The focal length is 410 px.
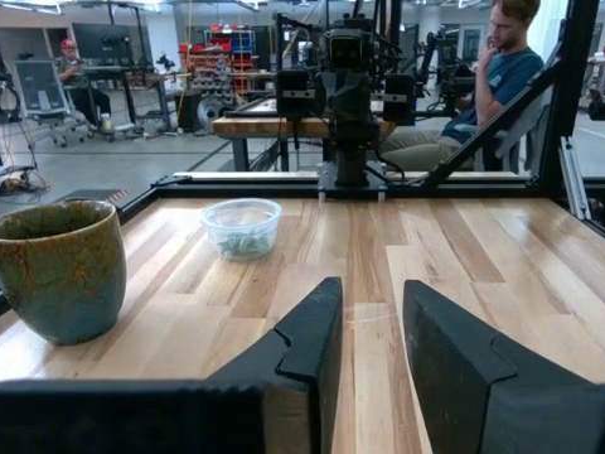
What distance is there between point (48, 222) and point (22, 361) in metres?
0.132

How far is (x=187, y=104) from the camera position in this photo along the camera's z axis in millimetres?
4895

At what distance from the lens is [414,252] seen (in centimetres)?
57.0

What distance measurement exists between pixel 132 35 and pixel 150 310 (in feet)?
18.017

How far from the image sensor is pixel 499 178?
801 millimetres

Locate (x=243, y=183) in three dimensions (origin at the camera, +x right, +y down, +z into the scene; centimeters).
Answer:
(-12.0, -9.1, 87.4)

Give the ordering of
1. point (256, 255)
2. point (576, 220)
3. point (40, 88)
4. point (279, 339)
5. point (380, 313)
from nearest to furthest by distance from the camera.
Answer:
point (279, 339), point (380, 313), point (256, 255), point (576, 220), point (40, 88)

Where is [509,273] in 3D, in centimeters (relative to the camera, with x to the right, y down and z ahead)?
(26.8, 6.0, 50.3)

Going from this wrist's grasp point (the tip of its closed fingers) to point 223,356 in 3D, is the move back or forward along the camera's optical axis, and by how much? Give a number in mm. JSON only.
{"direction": "forward", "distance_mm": 277}

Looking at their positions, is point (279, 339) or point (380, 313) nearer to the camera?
point (279, 339)

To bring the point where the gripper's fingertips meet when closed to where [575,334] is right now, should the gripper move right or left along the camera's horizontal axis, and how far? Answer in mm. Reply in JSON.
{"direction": "right", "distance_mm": 256}

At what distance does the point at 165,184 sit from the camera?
2.857 feet

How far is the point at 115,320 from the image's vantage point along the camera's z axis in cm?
43.6

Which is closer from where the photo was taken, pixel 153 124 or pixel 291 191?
pixel 291 191

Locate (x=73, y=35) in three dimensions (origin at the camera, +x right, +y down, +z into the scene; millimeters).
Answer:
(-2553, -2145, 4823)

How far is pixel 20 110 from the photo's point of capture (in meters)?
4.783

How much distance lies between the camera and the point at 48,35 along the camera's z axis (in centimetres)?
491.6

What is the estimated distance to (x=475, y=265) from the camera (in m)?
0.525

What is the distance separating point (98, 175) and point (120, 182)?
0.387m

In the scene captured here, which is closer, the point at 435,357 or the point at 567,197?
the point at 435,357

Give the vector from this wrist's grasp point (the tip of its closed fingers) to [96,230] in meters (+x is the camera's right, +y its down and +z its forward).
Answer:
(-0.204, -0.017, 0.275)

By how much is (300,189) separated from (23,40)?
5.381 meters

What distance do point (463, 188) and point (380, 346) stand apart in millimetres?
487

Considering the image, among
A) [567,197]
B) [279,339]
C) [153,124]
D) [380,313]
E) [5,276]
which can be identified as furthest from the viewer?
[153,124]

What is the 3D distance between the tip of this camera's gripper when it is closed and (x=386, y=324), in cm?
33.4

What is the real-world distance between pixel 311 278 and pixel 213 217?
19.3 centimetres

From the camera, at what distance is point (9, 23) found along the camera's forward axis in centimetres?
462.5
